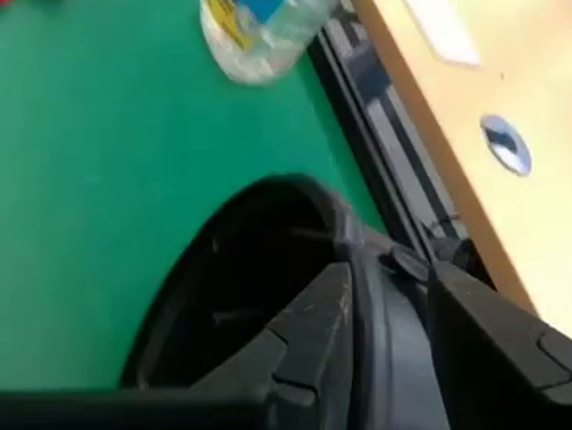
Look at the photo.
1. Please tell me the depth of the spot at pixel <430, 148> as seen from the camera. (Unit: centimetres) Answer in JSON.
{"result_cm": 48.6}
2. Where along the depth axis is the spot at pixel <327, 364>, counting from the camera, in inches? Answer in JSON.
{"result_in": 2.7}
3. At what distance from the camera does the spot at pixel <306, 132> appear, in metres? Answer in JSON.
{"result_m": 0.407}
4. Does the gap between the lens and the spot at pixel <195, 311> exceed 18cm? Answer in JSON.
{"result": true}
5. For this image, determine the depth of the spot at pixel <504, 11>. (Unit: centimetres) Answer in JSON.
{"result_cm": 72.0}
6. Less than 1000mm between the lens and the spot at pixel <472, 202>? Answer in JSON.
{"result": true}
